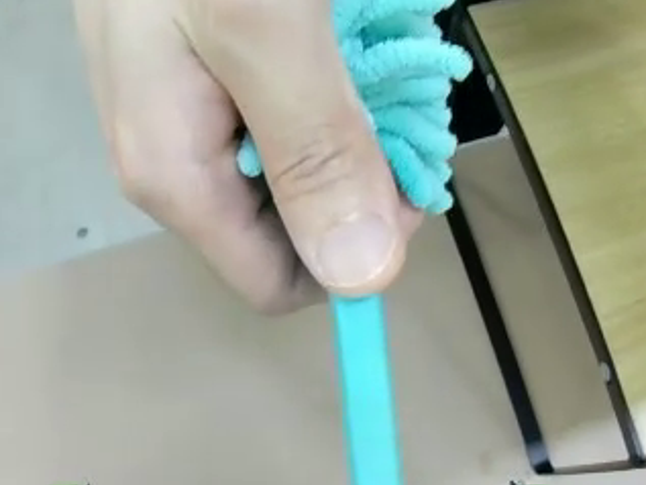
- sensor-to-pixel 292,70 distance: 13.1 cm
- pixel 516,33 distance from pixel 528,274: 17.7 cm
- nearer the camera, pixel 382,9 or pixel 516,33: Pixel 382,9
